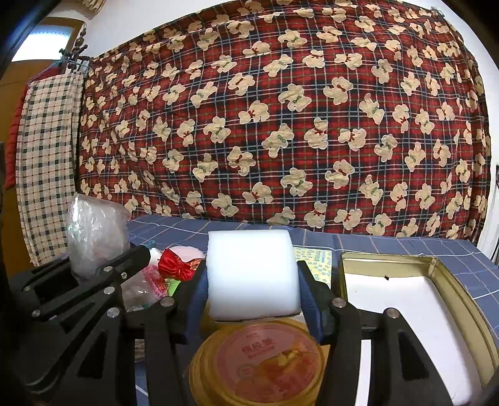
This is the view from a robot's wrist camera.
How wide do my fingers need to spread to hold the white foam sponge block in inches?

That'd be about 2.1 inches.

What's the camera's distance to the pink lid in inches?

The camera is 4.2 inches from the pink lid.

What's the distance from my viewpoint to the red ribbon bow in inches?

8.9 inches, roughly.

